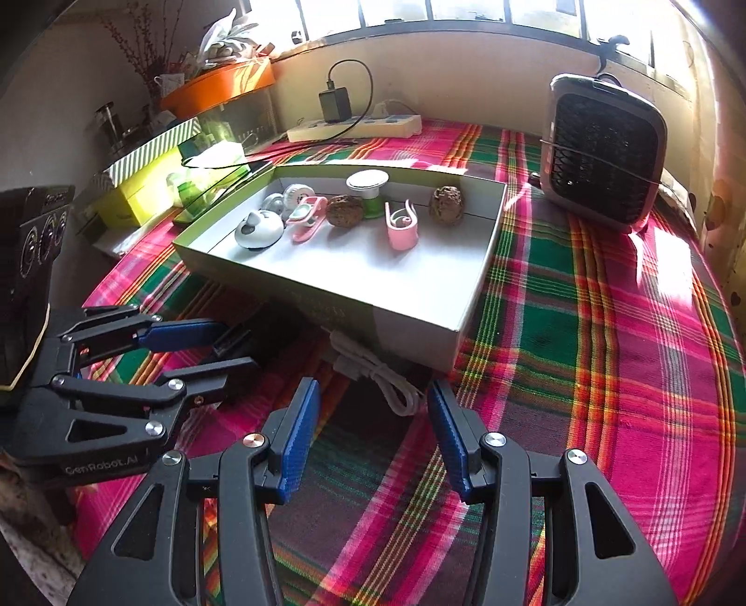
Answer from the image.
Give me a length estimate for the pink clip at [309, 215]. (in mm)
45
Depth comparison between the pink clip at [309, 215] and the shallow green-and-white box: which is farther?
pink clip
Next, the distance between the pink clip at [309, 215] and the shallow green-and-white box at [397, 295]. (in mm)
104
